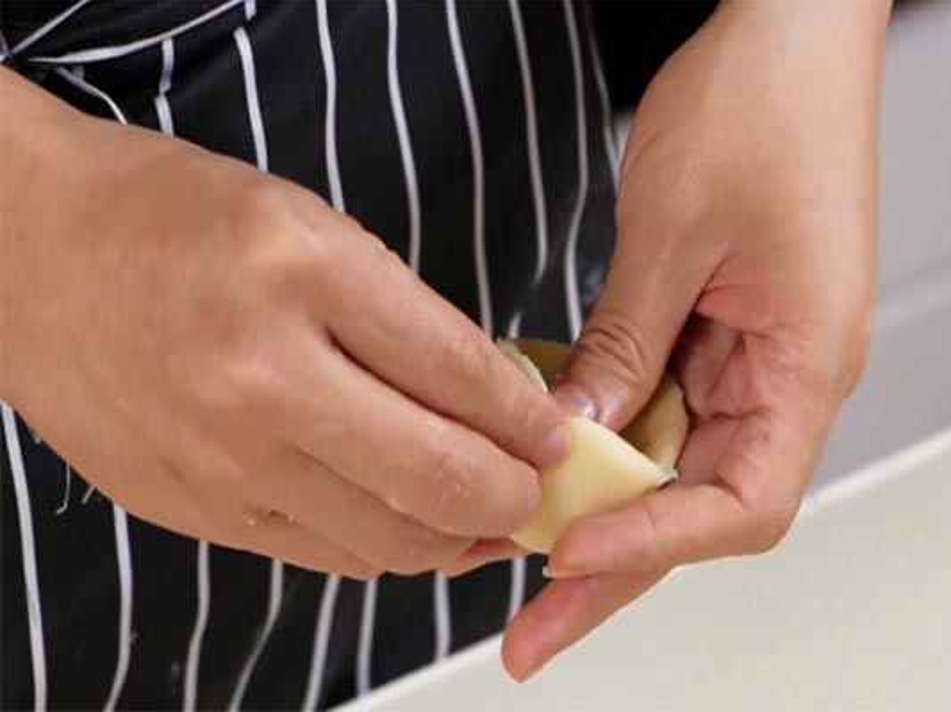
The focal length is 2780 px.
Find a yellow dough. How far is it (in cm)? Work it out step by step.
Location: (600, 452)
Endpoints: (548, 552), (664, 375)
Size in the image = √((664 - 548)² + (552 - 375)²) = 212 px
Physical size ≈ 6.0 cm
Depth = focal length · physical size / size in the image = 2780 · 6.0 / 212 = 78.7 cm
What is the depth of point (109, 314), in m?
0.703
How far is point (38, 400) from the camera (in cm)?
73.3
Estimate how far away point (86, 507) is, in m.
0.883
